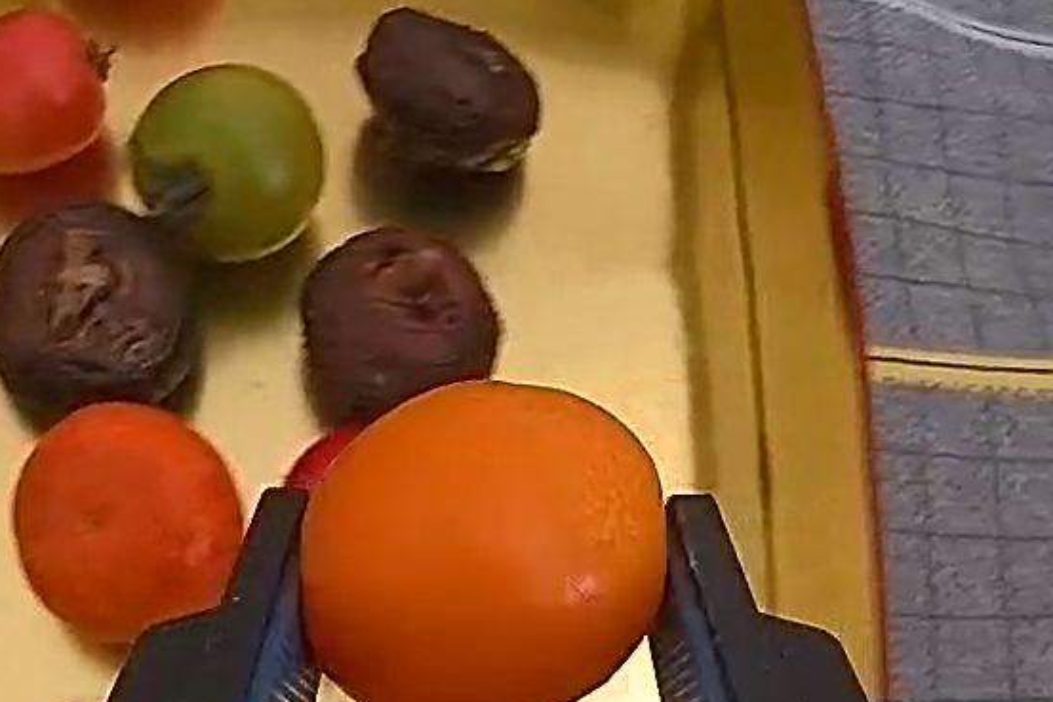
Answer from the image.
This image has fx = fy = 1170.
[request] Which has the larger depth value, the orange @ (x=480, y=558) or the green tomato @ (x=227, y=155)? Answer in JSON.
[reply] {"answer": "green tomato"}
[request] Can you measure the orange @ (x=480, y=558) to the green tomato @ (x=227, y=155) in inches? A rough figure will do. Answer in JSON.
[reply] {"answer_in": 5}
